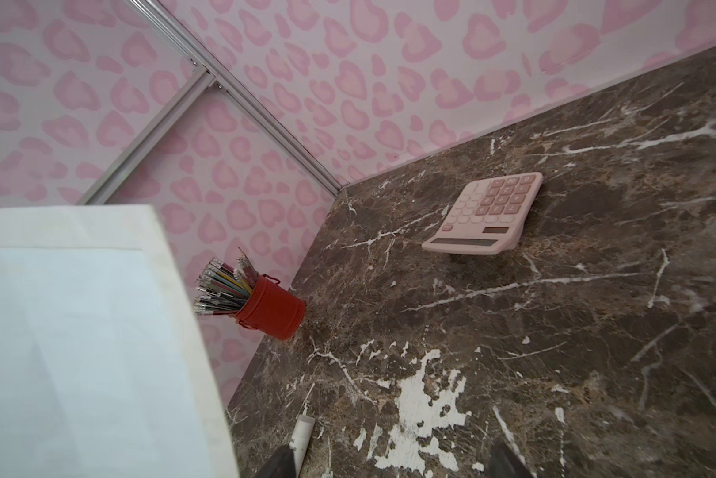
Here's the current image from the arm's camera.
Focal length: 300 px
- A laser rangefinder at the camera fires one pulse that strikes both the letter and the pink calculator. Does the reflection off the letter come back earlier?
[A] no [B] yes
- [B] yes
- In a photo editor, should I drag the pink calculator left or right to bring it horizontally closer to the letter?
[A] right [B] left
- [B] left
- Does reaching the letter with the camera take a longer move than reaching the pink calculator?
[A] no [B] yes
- [A] no
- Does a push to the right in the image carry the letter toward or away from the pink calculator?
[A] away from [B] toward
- [B] toward
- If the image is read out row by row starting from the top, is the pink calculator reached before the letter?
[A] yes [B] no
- [A] yes
